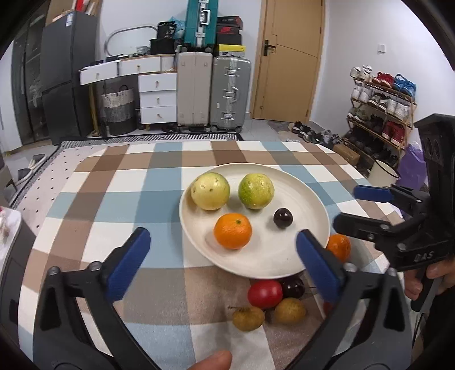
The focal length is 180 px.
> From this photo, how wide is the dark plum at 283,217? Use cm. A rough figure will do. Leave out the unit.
3
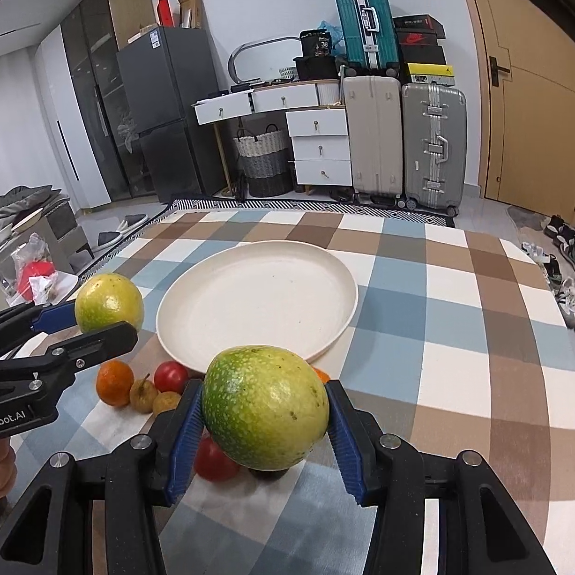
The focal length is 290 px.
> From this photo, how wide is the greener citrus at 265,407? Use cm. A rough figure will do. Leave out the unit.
5
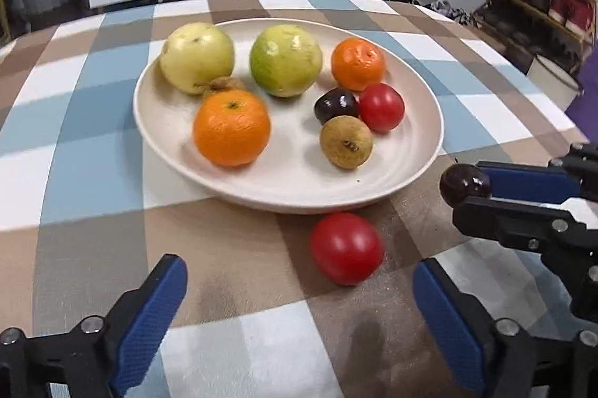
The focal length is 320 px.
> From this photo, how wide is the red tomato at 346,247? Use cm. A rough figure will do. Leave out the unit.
3
